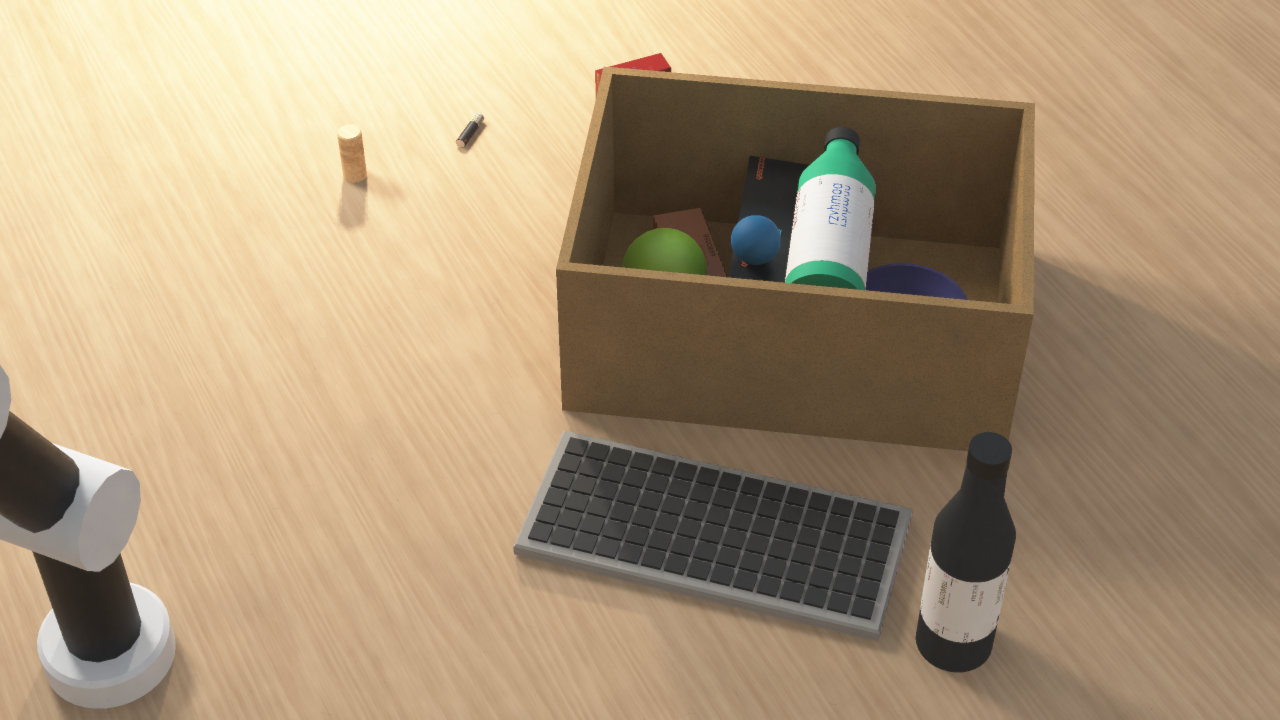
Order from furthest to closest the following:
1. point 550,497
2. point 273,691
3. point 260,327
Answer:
1. point 260,327
2. point 550,497
3. point 273,691

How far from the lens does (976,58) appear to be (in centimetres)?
209.1

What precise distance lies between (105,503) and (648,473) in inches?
18.37

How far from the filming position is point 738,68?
208.0 centimetres

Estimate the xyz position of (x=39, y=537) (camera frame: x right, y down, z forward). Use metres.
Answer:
(-0.417, 0.123, 1.417)

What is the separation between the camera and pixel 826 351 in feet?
5.460

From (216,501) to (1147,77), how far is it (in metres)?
1.027

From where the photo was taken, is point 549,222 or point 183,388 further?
point 549,222

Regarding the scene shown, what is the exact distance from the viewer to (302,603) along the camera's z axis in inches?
63.84

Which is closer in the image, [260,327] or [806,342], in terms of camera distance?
[806,342]

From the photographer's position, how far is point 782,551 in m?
1.635

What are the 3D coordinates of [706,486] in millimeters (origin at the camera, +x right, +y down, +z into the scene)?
(55, 104, 1681)

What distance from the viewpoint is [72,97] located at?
6.727 feet

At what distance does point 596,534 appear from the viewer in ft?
5.410

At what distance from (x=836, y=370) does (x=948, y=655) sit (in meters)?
0.258

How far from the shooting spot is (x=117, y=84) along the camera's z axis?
2064 mm

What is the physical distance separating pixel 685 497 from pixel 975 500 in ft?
0.993
